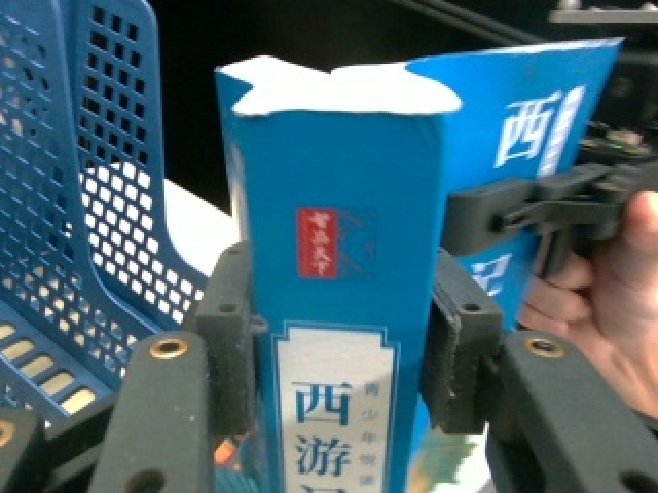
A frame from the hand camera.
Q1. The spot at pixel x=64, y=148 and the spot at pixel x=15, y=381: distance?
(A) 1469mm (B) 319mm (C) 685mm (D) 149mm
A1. (D) 149mm

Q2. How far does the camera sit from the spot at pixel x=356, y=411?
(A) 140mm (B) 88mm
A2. (B) 88mm

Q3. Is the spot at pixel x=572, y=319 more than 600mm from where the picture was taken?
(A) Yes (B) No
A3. (B) No

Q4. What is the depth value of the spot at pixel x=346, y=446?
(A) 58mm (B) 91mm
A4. (B) 91mm

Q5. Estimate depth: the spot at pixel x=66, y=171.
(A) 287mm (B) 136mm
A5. (A) 287mm

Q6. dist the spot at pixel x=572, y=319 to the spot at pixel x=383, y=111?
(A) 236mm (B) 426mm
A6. (A) 236mm

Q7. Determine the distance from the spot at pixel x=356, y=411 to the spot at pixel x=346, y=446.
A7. 9mm.

